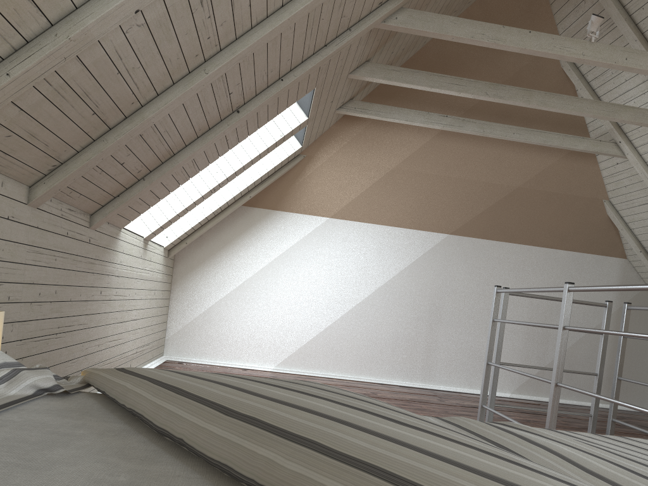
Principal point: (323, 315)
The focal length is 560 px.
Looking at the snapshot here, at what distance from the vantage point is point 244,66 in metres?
2.01

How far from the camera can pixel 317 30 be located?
2.18m

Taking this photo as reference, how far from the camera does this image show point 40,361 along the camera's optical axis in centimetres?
198

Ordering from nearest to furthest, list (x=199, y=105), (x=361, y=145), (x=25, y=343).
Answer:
1. (x=25, y=343)
2. (x=199, y=105)
3. (x=361, y=145)

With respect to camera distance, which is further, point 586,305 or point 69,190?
point 586,305

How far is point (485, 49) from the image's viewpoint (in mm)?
3745

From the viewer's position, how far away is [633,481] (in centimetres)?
53

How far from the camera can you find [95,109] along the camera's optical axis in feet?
5.17

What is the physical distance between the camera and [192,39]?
5.22 ft

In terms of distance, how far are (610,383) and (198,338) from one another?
3521 millimetres

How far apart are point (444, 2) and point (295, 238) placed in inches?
79.4

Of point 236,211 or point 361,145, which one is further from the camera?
point 236,211

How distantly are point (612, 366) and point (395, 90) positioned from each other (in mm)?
2977

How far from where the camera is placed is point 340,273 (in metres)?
4.55

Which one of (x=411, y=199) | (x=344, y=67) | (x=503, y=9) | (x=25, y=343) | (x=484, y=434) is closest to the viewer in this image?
(x=484, y=434)

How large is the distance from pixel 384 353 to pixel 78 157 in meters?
3.24

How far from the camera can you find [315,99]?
3.09 meters

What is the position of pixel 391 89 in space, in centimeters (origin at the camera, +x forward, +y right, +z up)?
(390, 47, 158)

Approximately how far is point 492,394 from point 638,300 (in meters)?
2.38

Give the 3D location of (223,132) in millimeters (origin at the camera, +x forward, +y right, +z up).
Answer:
(2383, -430, 783)

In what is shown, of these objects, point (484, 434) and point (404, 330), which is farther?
point (404, 330)

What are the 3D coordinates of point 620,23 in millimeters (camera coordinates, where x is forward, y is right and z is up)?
(3188, 1698, 1671)

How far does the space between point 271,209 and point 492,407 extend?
2.31 meters
